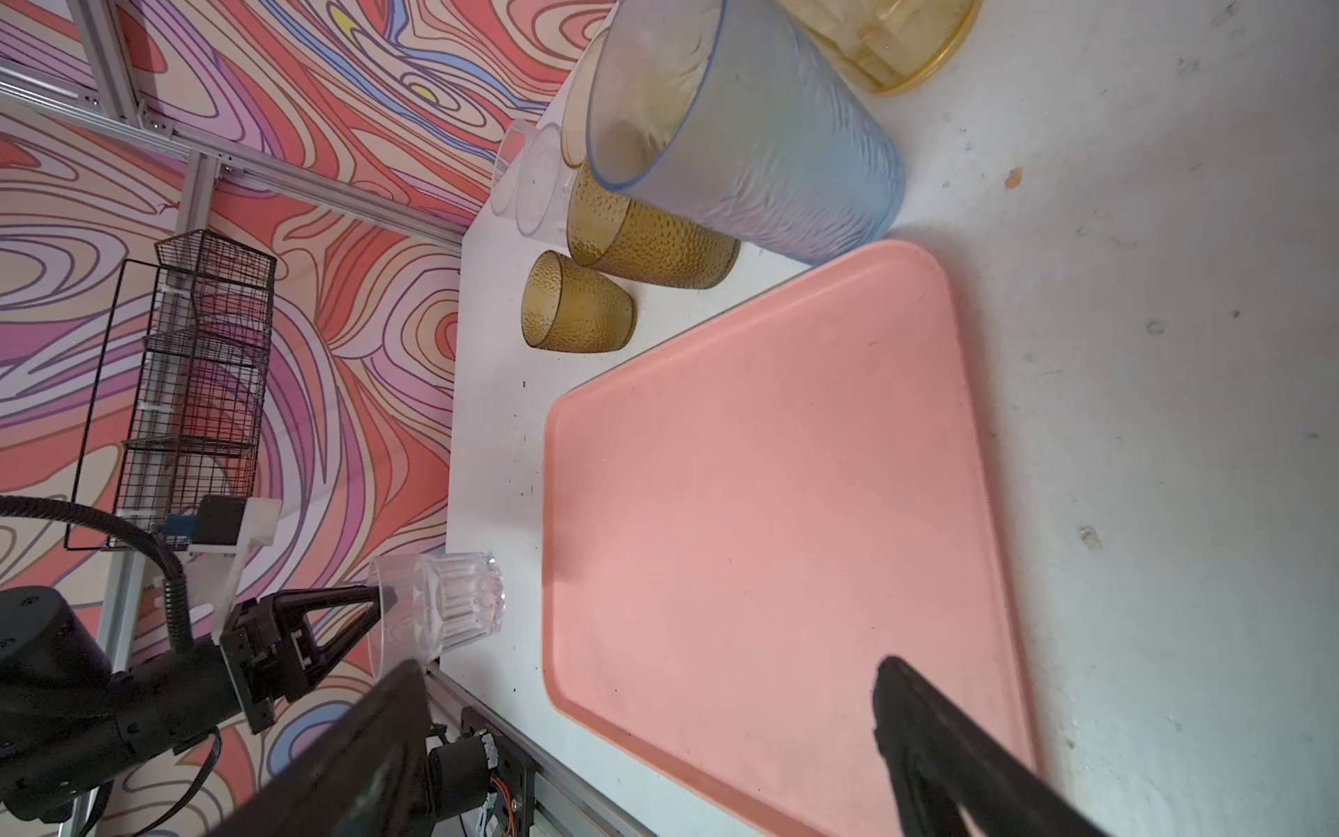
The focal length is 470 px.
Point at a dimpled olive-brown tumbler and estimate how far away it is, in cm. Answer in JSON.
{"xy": [579, 315], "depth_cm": 36.5}
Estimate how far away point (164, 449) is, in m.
0.600
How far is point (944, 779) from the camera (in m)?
0.077
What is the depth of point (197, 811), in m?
0.600
